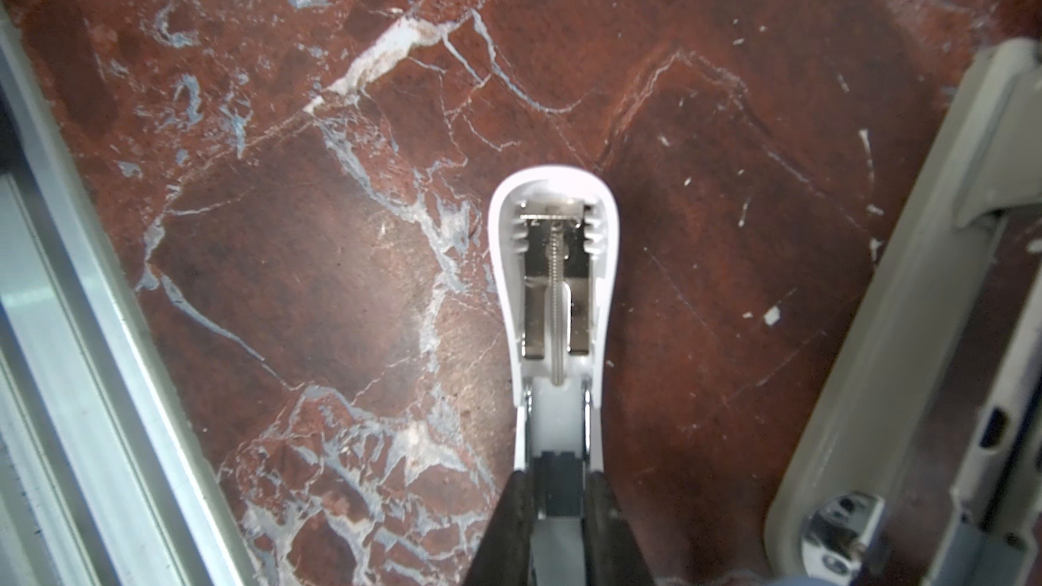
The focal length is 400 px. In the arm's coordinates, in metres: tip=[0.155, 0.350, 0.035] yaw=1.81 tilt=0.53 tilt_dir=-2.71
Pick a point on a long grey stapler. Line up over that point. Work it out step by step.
Long grey stapler: pixel (907, 303)
Where the gripper would land: (549, 480)
Error right in the picture: about 0.094 m
Error up in the picture: about 0.040 m
Picture right, in the arm's axes = (cos(yaw), sin(yaw)) = (cos(1.81), sin(1.81)) = (-0.237, 0.972)
Picture up, in the arm's axes = (-sin(yaw), cos(yaw)) = (-0.972, -0.237)
Move = error right * picture right + error up * picture up = 0.094 * (-0.237, 0.972) + 0.040 * (-0.972, -0.237) = (-0.061, 0.082) m
New position = tip + move = (0.155, 0.350) + (-0.061, 0.082) = (0.094, 0.432) m
Length of the move = sqrt((-0.061)^2 + 0.082^2) = 0.102 m
Lined up before the move (within 0.02 m)? 0.102 >= 0.02, so no
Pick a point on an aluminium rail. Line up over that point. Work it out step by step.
Aluminium rail: pixel (80, 303)
Where the gripper would land: (549, 480)
Error right in the picture: about -0.164 m
Error up in the picture: about 0.039 m
Picture right, in the arm's axes = (cos(yaw), sin(yaw)) = (cos(1.81), sin(1.81)) = (-0.237, 0.972)
Picture up, in the arm's axes = (-sin(yaw), cos(yaw)) = (-0.972, -0.237)
Move = error right * picture right + error up * picture up = -0.164 * (-0.237, 0.972) + 0.039 * (-0.972, -0.237) = (0.001, -0.169) m
New position = tip + move = (0.155, 0.350) + (0.001, -0.169) = (0.156, 0.181) m
Length of the move = sqrt(0.001^2 + (-0.169)^2) = 0.169 m
Lined up before the move (within 0.02 m)? 0.169 >= 0.02, so no
